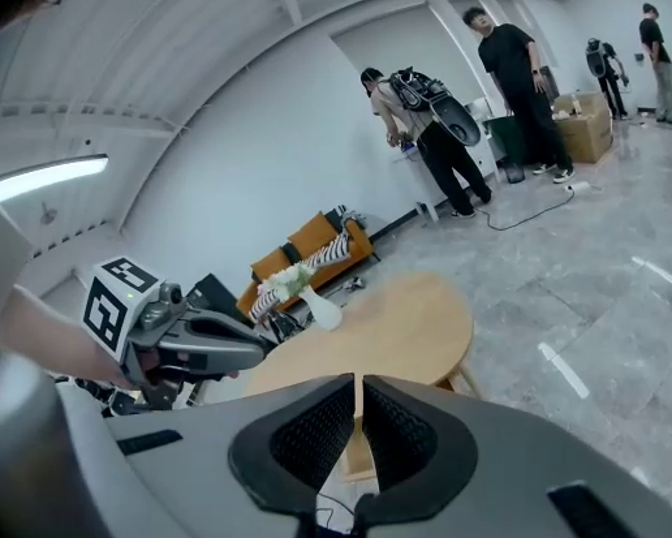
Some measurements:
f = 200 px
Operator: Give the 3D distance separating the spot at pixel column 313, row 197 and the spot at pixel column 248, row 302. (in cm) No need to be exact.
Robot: Approximately 150 cm
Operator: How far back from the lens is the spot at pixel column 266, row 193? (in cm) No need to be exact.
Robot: Approximately 230 cm
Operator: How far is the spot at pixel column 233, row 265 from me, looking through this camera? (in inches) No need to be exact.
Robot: Approximately 106 in
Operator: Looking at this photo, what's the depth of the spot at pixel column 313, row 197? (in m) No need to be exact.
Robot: Approximately 2.33 m
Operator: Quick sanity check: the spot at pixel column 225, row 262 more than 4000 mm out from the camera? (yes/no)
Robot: No
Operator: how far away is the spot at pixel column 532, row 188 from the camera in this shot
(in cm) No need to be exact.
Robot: Approximately 127 cm
